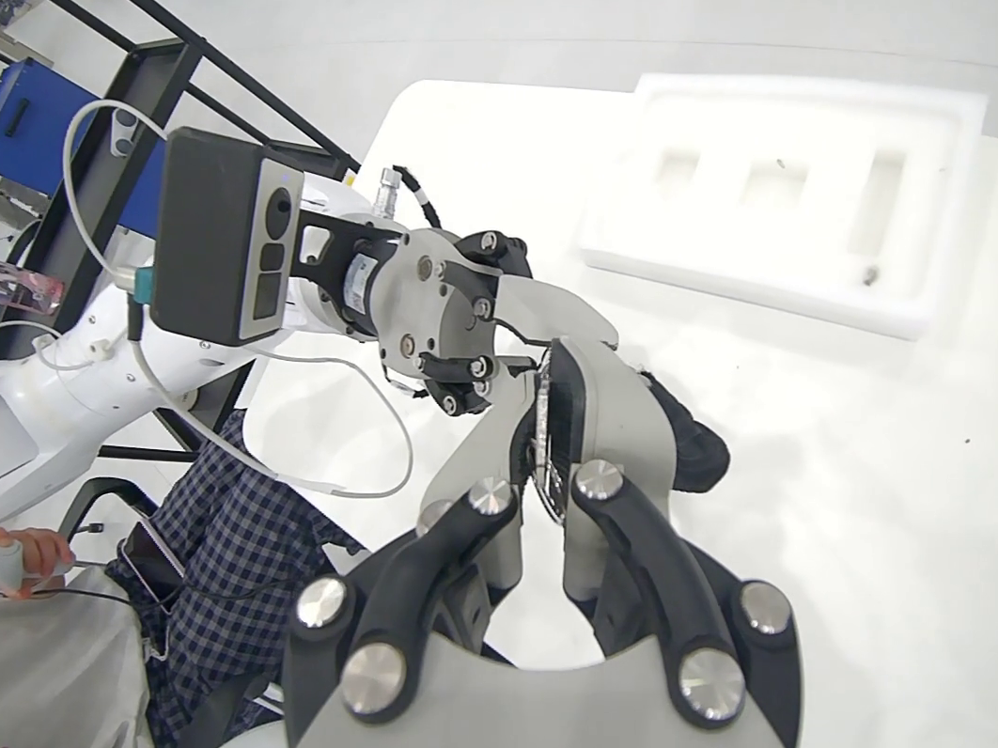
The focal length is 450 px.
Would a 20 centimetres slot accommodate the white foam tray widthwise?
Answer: No.
